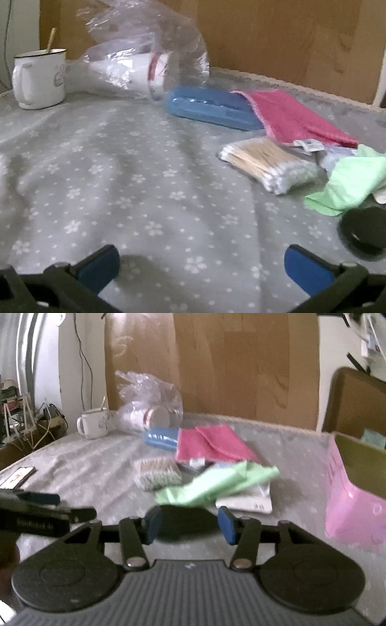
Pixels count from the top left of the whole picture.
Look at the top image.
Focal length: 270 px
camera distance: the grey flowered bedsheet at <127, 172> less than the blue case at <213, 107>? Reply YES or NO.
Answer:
YES
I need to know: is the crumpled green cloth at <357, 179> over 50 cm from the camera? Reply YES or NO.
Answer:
NO
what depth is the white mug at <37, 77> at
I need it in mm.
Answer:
Depth: 327 mm.
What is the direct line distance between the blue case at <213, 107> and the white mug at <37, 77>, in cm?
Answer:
The distance is about 25.5 cm.
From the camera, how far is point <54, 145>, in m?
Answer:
Somewhere near 0.248 m.
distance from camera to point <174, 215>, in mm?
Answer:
I'd say 180 mm.
